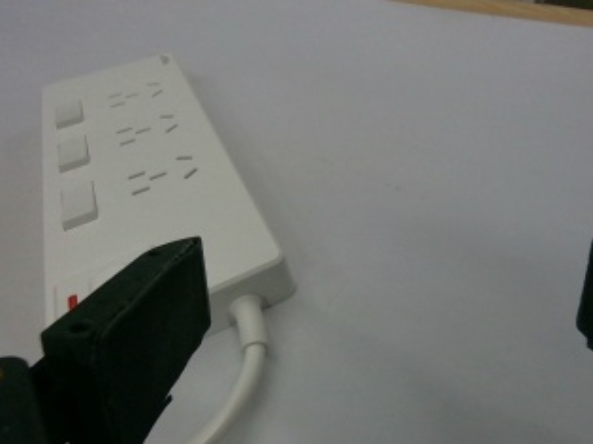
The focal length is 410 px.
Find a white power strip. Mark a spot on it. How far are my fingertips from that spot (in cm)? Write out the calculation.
Where the fingertips would meet: at (387, 249), depth: about 11.2 cm
White power strip: at (144, 189), depth: about 18.7 cm
Forward = object depth - fingertip depth = 18.7 - 11.2 = 7.5 cm
Right of the fingertips: about -10.6 cm
Down from the fingertips: about -2.3 cm
Total distance = sqrt(forward^2 + right^2 + down^2) = sqrt(7.5^2 + (-10.6)^2 + (-2.3)^2) = 13.2 cm
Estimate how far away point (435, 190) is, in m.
0.21
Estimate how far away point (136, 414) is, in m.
0.07
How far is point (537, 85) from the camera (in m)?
0.27
